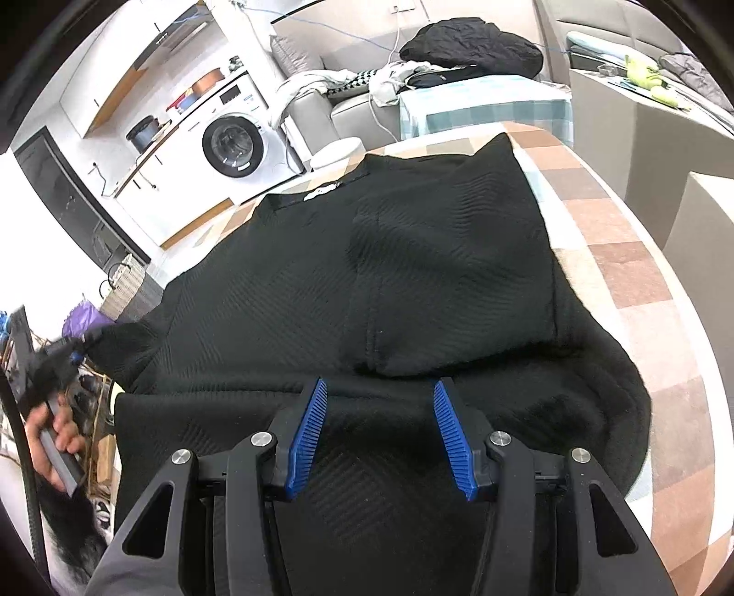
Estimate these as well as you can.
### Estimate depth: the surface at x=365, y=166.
0.377 metres

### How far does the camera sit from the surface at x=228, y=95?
1.290 metres

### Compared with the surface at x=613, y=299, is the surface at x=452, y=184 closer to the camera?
no

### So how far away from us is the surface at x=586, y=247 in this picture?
0.192 metres

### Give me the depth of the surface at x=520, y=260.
0.184 metres

